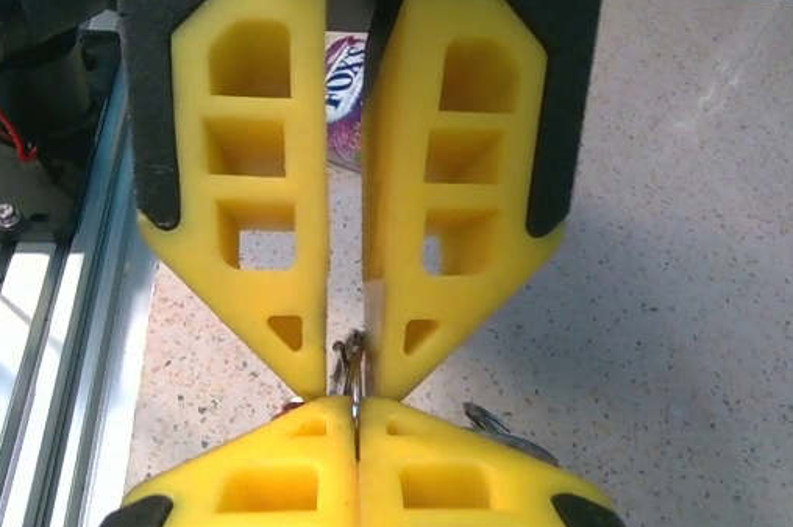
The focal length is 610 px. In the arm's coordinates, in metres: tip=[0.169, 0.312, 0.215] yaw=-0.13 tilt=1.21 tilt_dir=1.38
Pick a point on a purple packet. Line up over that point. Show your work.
Purple packet: pixel (345, 113)
Spot straight below the gripper: below the image
Offset right in the image ≈ 0.018 m
Offset up in the image ≈ 0.289 m
Image right, in the arm's axes = (cos(yaw), sin(yaw)) = (cos(-0.13), sin(-0.13)) = (0.992, -0.130)
Image up, in the arm's axes = (-sin(yaw), cos(yaw)) = (0.130, 0.992)
Move = offset right * image right + offset up * image up = 0.018 * (0.992, -0.130) + 0.289 * (0.130, 0.992) = (0.055, 0.284) m
Goal = tip + move = (0.169, 0.312) + (0.055, 0.284) = (0.224, 0.596) m
Length of the move = sqrt(0.055^2 + 0.284^2) = 0.289 m
Already lined up (within 0.02 m)? 0.289 >= 0.02, so no
